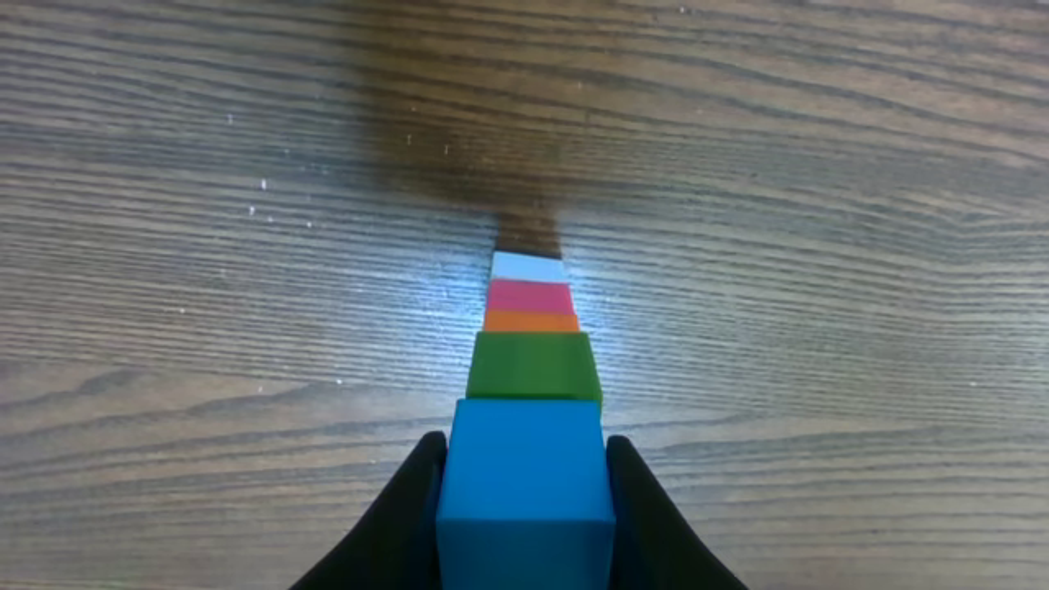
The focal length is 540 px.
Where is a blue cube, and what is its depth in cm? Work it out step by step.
Pixel: (526, 515)
Opposite edges: (441, 494), (610, 494)
Apparent size = 610 - 441 = 169 px
Real size ≈ 2.5 cm
Depth = focal length · real size / apparent size = 540 · 2.5 / 169 = 8.0 cm
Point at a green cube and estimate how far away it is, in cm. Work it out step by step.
Pixel: (533, 366)
Opposite edges: (473, 363), (596, 368)
Apparent size = √((596 - 473)² + (368 - 363)²) = 123 px
Real size ≈ 2.5 cm
Depth = focal length · real size / apparent size = 540 · 2.5 / 123 = 11.0 cm
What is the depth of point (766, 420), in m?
0.23
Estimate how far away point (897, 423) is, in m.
0.23
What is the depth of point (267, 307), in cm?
20.4
